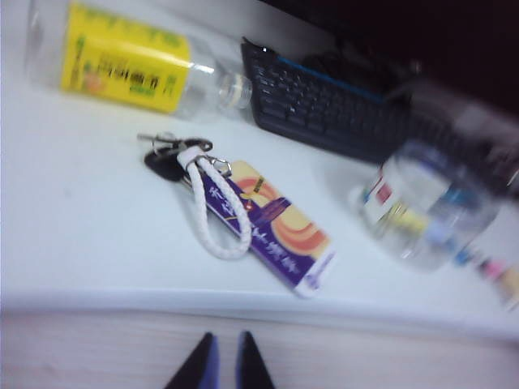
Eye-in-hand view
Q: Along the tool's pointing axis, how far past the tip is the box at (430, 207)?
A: I'd say 19.4 cm.
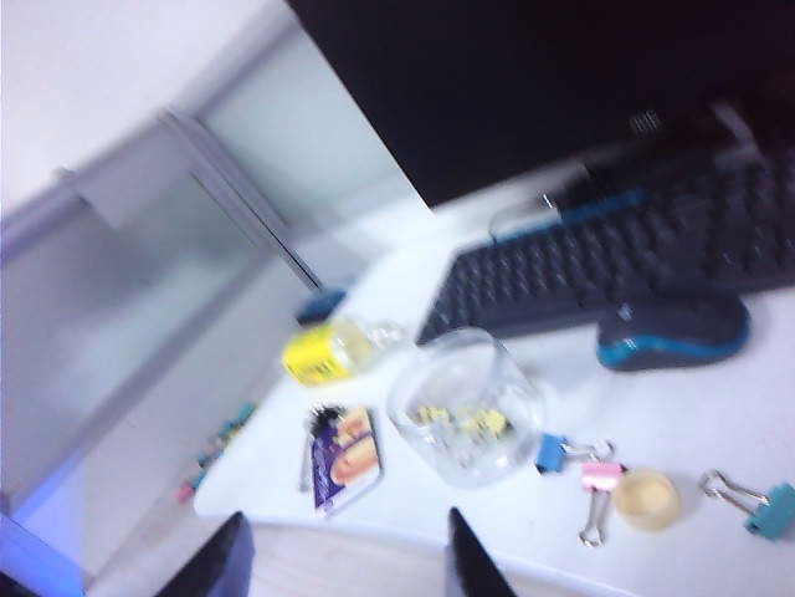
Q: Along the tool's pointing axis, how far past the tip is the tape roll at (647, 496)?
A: I'd say 15.0 cm.
